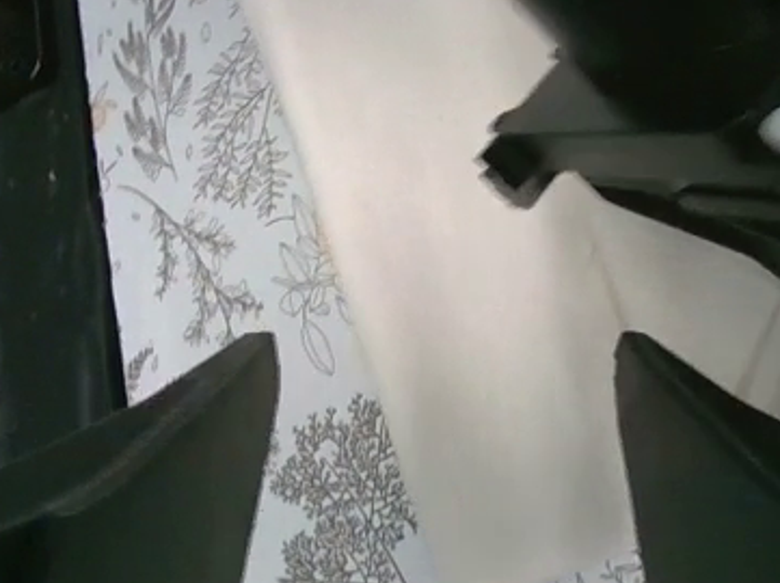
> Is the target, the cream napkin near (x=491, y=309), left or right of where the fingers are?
right
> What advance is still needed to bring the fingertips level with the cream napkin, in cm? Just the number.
7
